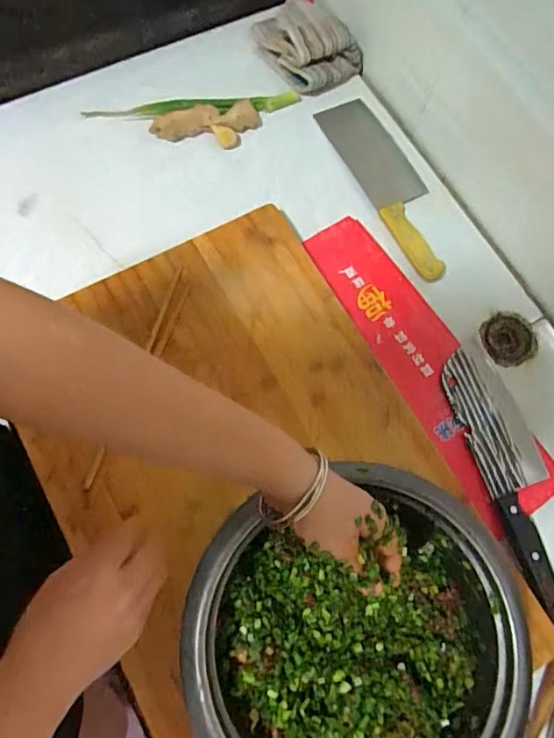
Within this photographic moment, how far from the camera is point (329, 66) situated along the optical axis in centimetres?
70.4

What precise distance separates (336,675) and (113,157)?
65.1 centimetres

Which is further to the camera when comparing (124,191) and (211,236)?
(124,191)

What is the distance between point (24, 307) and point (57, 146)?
0.514 m

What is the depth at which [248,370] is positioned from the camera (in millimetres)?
571

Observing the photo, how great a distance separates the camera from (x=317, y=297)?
1.937ft

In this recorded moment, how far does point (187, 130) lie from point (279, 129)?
0.125 m

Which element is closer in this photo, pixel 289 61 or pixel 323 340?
pixel 323 340

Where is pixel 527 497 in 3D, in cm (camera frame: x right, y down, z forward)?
(27.1, 13.9, 55.8)

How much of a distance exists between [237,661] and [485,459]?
331 mm

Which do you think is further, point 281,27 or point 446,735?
point 281,27

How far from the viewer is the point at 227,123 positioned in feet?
2.236

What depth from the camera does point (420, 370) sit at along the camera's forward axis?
0.604m

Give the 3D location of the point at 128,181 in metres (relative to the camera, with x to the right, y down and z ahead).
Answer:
(-0.196, -0.247, 0.680)

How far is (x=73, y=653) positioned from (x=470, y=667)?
31.1cm

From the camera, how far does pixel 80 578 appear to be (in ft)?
1.122

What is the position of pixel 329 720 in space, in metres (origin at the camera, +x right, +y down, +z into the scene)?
(0.041, 0.273, 0.400)

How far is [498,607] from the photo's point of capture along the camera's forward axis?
0.401m

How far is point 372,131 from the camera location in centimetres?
69.9

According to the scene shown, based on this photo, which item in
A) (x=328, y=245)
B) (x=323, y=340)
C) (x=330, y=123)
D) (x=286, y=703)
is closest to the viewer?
(x=286, y=703)

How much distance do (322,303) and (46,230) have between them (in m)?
0.372

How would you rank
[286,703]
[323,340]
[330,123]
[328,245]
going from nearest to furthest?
[286,703], [323,340], [328,245], [330,123]

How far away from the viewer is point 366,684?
40.2cm
